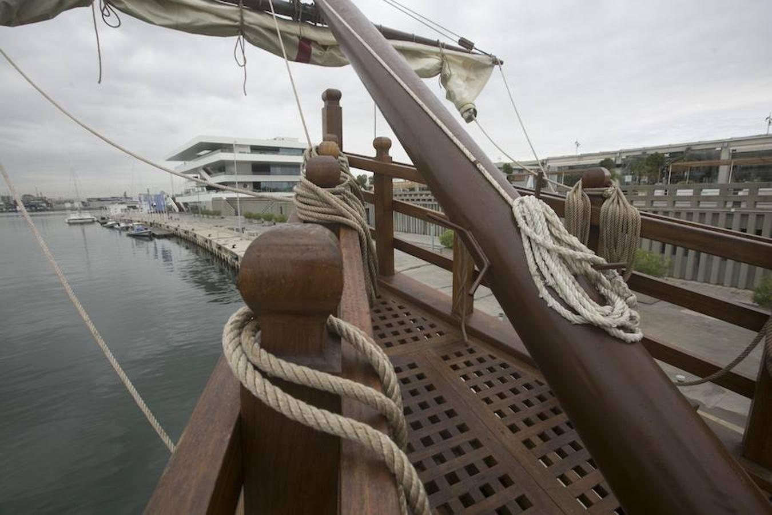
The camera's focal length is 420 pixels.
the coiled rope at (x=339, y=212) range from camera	142.8cm
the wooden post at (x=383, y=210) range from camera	279.9cm
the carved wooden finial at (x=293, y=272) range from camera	80.7cm
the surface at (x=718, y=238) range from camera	143.7cm
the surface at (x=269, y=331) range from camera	84.5cm
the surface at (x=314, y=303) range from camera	81.8cm
